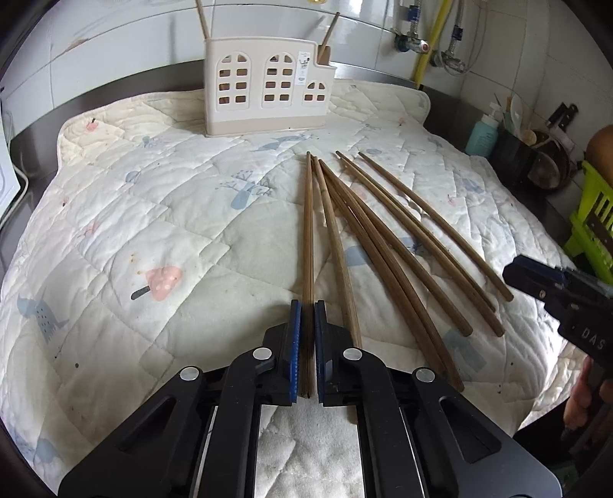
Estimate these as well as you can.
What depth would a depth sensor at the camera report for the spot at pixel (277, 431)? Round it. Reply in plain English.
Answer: 8 centimeters, roughly.
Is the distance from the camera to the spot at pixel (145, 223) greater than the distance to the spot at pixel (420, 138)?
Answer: nope
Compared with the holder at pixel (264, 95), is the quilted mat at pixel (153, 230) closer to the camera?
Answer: yep
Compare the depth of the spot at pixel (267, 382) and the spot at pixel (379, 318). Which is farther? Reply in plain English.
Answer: That's the spot at pixel (379, 318).
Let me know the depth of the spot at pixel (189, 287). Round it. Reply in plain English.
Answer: Its depth is about 13 centimeters.
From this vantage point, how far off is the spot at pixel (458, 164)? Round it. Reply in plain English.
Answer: That's 34 centimeters.
